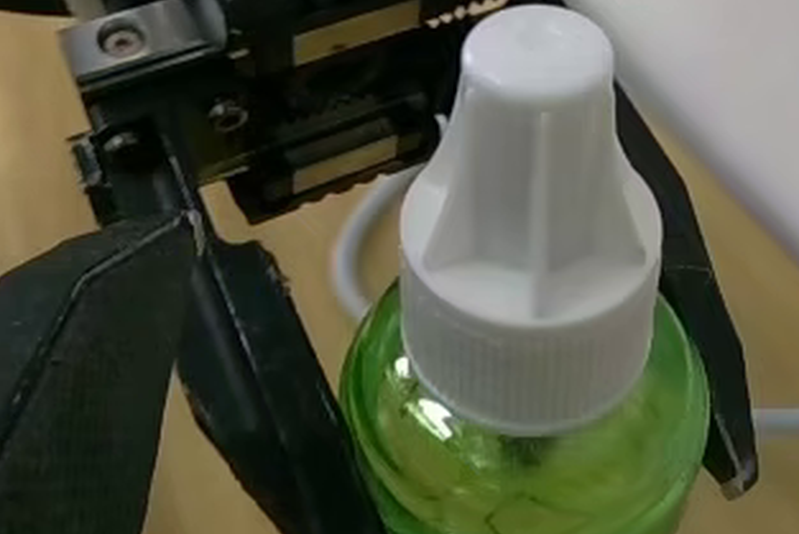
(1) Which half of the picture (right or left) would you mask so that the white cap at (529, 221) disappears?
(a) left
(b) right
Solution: b
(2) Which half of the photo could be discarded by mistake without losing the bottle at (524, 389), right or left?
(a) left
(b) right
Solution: a
